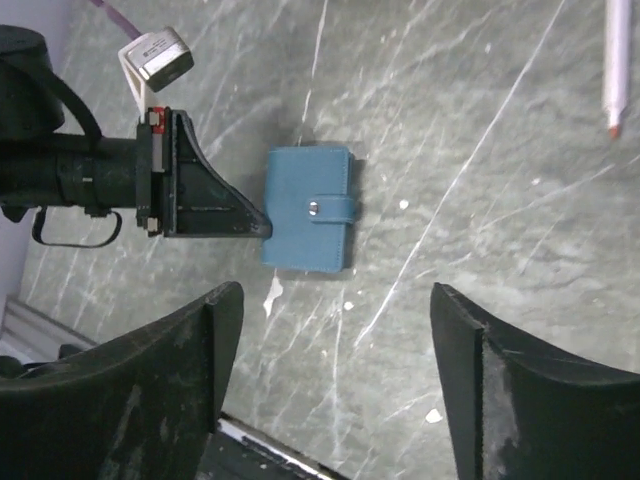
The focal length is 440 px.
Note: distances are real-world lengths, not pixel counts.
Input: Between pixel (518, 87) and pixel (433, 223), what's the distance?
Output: Roughly 11.3 cm.
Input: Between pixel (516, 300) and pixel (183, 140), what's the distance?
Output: Roughly 27.6 cm.
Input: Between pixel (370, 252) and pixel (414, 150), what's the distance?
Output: Roughly 8.9 cm.
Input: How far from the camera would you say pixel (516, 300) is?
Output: Roughly 28.4 cm.
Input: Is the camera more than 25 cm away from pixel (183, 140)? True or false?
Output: True.
